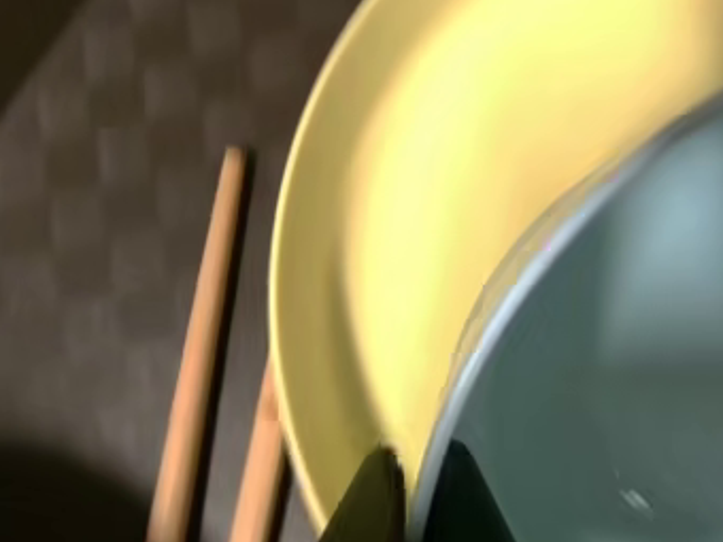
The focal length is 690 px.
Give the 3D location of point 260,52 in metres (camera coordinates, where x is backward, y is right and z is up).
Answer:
(-0.155, -0.022, 0.049)

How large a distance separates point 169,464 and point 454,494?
0.08m

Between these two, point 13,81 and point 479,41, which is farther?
point 13,81

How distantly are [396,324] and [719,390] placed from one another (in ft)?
0.21

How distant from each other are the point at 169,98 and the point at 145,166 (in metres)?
0.02

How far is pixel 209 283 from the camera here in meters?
0.15

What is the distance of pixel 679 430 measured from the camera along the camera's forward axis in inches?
5.00

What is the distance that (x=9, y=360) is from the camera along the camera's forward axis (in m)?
0.15

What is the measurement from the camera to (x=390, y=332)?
0.14 metres

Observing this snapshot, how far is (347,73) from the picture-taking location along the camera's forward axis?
0.14 metres

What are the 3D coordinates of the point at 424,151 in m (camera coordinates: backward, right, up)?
(-0.140, 0.013, 0.024)

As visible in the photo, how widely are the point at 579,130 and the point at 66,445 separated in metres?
0.13

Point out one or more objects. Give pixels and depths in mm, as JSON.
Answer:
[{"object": "yellow plate", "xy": [477, 154], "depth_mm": 139}]

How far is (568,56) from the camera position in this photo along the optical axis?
0.443 ft

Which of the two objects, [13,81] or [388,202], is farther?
[13,81]

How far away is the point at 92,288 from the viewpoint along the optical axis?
15.4cm

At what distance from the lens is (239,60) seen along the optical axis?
155 millimetres
